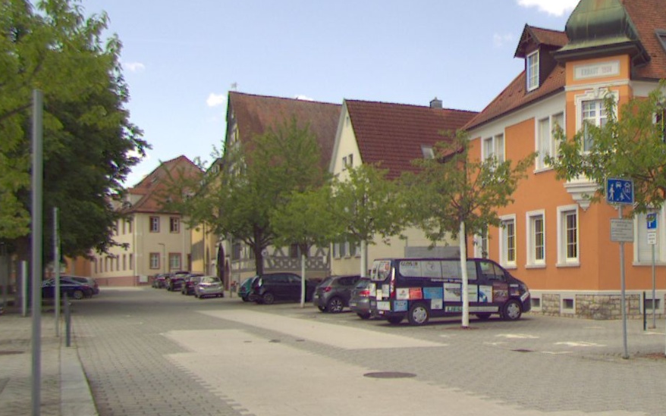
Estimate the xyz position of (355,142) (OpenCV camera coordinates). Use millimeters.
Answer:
(1461, -3810, 45998)

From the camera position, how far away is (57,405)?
753cm

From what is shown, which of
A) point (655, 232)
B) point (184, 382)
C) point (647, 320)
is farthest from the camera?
point (647, 320)

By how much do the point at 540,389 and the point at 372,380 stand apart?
2.31m

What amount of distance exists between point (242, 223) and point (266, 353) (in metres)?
28.6

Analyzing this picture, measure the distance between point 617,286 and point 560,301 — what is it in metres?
2.40

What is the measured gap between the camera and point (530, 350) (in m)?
14.4

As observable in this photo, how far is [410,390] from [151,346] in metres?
8.18

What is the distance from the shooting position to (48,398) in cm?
812

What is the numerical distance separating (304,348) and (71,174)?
64.9 feet

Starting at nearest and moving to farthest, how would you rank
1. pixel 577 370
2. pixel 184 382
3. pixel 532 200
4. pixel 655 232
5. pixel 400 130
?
pixel 184 382 < pixel 577 370 < pixel 655 232 < pixel 532 200 < pixel 400 130

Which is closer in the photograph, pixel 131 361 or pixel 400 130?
pixel 131 361

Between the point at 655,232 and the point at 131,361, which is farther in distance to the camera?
the point at 655,232

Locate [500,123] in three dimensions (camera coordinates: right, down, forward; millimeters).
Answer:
(6599, -3207, 29376)

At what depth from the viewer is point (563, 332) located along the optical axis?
1833 cm

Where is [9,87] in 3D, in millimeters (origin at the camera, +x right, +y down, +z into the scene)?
(-3614, -1291, 9205)

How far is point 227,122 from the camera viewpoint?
59979mm

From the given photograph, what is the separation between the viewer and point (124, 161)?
43.1 metres

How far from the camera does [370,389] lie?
30.3ft

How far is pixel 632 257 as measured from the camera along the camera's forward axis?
23174mm

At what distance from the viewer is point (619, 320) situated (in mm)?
21323

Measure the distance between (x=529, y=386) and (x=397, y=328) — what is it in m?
11.6

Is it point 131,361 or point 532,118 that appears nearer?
point 131,361
